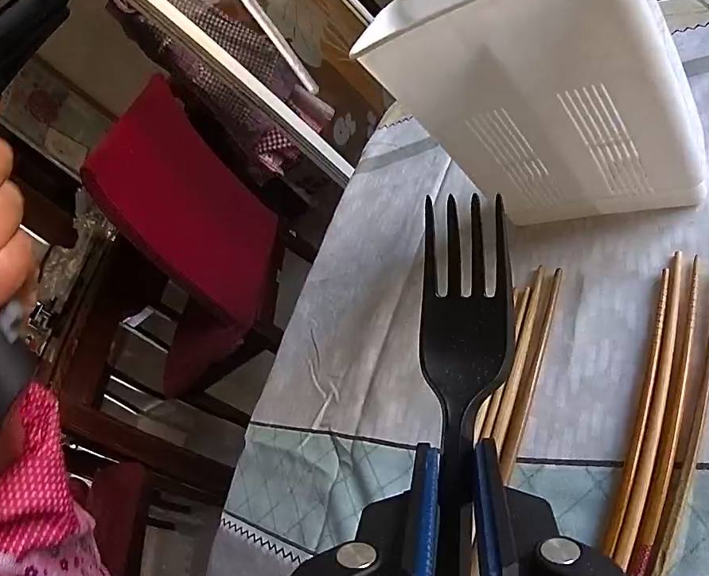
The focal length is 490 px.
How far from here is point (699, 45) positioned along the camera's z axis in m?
0.275

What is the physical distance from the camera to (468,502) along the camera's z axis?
10.5 cm

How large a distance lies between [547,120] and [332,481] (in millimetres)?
255

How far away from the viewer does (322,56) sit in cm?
121.3

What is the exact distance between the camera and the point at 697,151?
19.6cm

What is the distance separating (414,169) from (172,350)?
1.215 m

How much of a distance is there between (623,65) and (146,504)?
151.9 cm

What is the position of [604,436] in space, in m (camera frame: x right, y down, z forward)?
(0.114, 0.068, 0.198)

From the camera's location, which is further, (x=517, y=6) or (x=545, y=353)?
(x=545, y=353)

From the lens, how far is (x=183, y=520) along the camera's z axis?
1846 mm

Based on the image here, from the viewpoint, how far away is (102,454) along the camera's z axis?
1.397 m

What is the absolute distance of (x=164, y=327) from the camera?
2.643 meters

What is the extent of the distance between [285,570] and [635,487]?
24.0 centimetres

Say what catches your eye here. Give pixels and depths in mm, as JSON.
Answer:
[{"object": "red chair", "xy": [188, 214], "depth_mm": 1123}, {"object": "white utensil holder", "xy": [531, 55], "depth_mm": 187}, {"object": "black plastic fork", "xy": [459, 326], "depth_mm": 134}]

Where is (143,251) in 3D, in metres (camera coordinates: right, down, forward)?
(-0.462, -0.087, 1.000)

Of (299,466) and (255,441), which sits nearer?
(299,466)

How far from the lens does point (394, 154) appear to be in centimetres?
49.3
